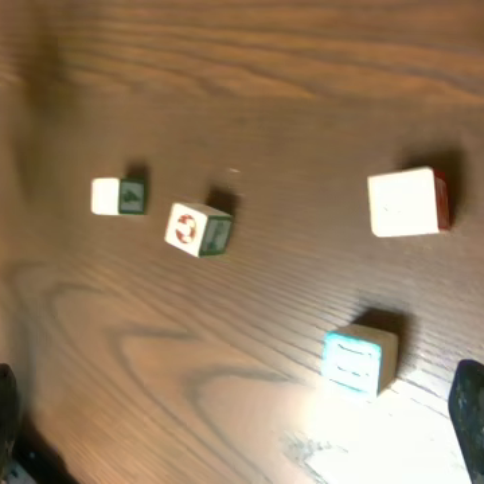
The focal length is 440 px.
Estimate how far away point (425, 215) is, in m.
0.20
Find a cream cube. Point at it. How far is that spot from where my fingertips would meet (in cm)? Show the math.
Where the fingertips would meet: at (224, 400), depth ≈ 9.5 cm
Cream cube: at (117, 192), depth ≈ 34.0 cm
Ahead = object depth - fingertip depth = 34.0 - 9.5 = 24.5 cm
Right of the fingertips ≈ -8.4 cm
Down from the fingertips ≈ -7.2 cm
Straight-line distance = √(ahead² + right² + down²) = √(24.5² + (-8.4)² + (-7.2)²) = 26.9 cm
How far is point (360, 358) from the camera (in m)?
0.22
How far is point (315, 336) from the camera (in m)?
0.27
